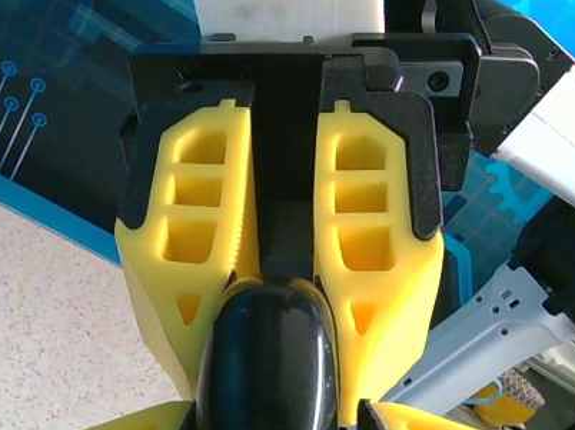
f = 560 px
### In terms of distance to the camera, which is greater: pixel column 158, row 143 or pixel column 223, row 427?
pixel column 158, row 143

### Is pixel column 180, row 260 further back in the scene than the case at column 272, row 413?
Yes.

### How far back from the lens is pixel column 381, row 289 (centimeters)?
10

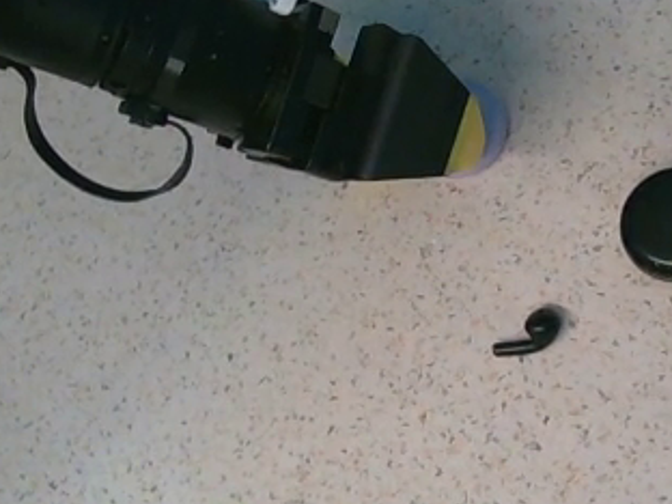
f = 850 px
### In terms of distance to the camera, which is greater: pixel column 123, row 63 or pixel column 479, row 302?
pixel column 479, row 302

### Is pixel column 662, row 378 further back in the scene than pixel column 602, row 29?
No.

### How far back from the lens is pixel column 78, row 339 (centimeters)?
50

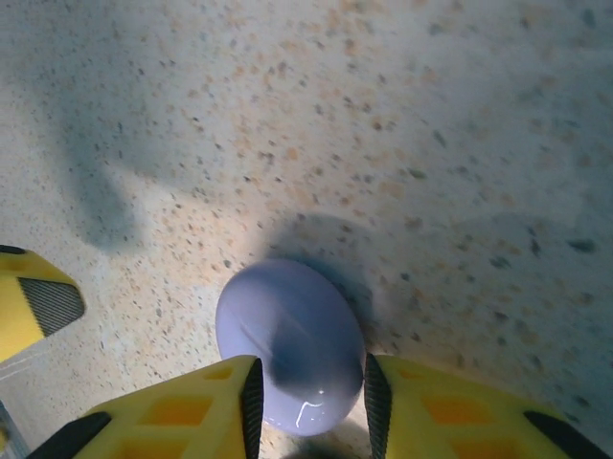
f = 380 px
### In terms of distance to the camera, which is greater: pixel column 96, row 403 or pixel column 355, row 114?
pixel column 96, row 403

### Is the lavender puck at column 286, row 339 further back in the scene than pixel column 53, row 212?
No.

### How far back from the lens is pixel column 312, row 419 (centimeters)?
9

